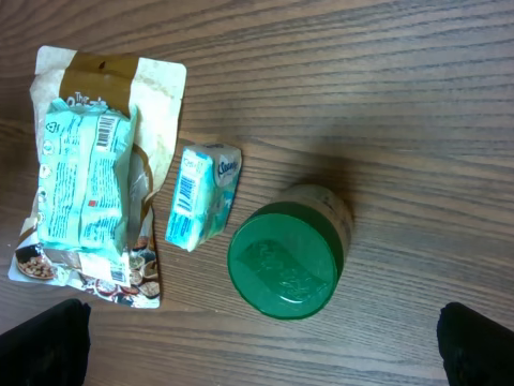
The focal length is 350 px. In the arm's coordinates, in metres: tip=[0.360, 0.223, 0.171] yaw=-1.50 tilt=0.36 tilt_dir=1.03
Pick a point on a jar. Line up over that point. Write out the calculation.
Jar: pixel (286, 263)
Going straight down, the gripper lands at: (342, 188)
Gap right in the picture ≈ -0.020 m
Gap up in the picture ≈ -0.028 m
Picture right, in the arm's axes = (cos(yaw), sin(yaw)) = (cos(-1.50), sin(-1.50)) = (0.071, -0.997)
Picture up, in the arm's axes = (-sin(yaw), cos(yaw)) = (0.997, 0.071)
Move = gap right × picture right + gap up × picture up = -0.020 × (0.071, -0.997) + (-0.028) × (0.997, 0.071) = (-0.029, 0.018) m
Target = tip + move = (0.360, 0.223) + (-0.029, 0.018) = (0.331, 0.241) m
Length of the move = √((-0.029)² + 0.018²) = 0.034 m
Already lined up (within 0.02 m)? 0.034 ≥ 0.02, so no
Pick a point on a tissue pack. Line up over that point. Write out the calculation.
Tissue pack: pixel (200, 193)
Going straight down, the gripper lands at: (342, 188)
Gap right in the picture ≈ -0.090 m
Gap up in the picture ≈ -0.001 m
Picture right, in the arm's axes = (cos(yaw), sin(yaw)) = (cos(-1.50), sin(-1.50)) = (0.071, -0.997)
Picture up, in the arm's axes = (-sin(yaw), cos(yaw)) = (0.997, 0.071)
Move = gap right × picture right + gap up × picture up = -0.090 × (0.071, -0.997) + (-0.001) × (0.997, 0.071) = (-0.007, 0.090) m
Target = tip + move = (0.360, 0.223) + (-0.007, 0.090) = (0.353, 0.313) m
Length of the move = √((-0.007)² + 0.090²) = 0.090 m
Already lined up (within 0.02 m)? 0.090 ≥ 0.02, so no
